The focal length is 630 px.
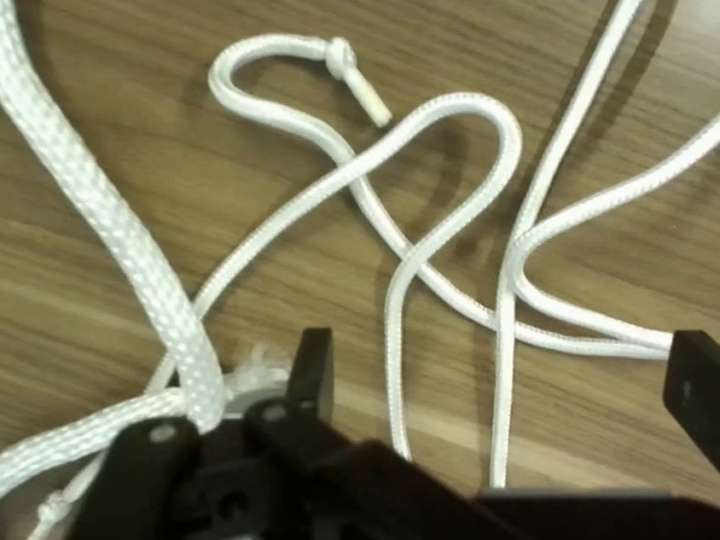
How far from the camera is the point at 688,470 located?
25.9cm

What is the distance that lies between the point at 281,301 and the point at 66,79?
0.103 metres

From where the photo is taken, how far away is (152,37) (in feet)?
0.673

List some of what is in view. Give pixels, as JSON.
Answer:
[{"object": "thin white looped cord", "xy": [394, 336]}, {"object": "thicker white curled cord", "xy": [103, 210]}]

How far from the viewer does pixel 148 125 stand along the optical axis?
214 mm

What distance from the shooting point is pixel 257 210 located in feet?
0.731

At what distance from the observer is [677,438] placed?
10.00 inches

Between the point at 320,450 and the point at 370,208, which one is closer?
the point at 320,450

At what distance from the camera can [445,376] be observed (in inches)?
9.59

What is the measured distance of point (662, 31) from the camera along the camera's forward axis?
205mm

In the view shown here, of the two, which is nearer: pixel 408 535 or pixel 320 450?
pixel 408 535

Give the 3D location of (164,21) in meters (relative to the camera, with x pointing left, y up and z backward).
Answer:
(0.063, 0.080, -0.203)

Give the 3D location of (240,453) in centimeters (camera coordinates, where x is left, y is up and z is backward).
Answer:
(2.1, -3.2, -11.2)

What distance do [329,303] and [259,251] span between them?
0.032 m

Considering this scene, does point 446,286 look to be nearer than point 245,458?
No

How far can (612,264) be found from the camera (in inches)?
9.05

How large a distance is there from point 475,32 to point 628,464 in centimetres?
18.3

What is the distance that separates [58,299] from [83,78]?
79 millimetres
